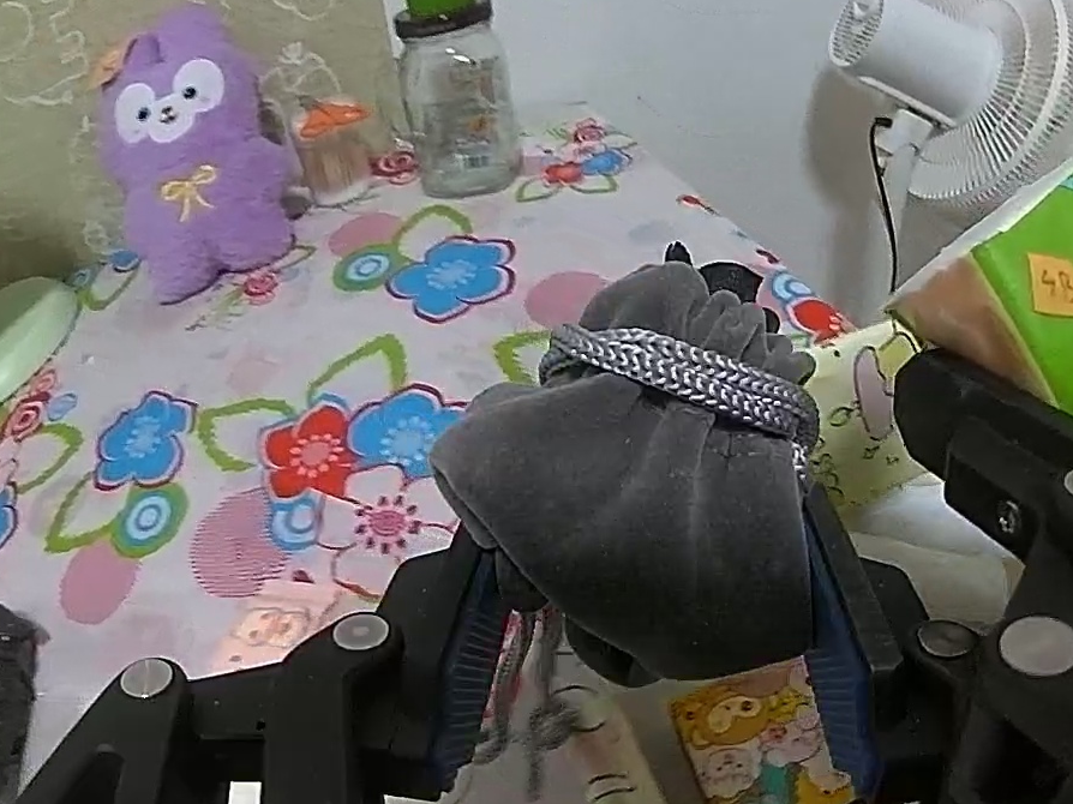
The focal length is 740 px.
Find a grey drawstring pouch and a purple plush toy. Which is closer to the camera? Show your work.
Grey drawstring pouch: at (634, 491), depth ≈ 8.7 cm
Purple plush toy: at (201, 177), depth ≈ 44.4 cm
Comparison: 8.7 < 44.4
Closer: grey drawstring pouch
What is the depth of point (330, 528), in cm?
29.8
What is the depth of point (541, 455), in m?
0.087
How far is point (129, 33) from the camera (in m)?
0.465
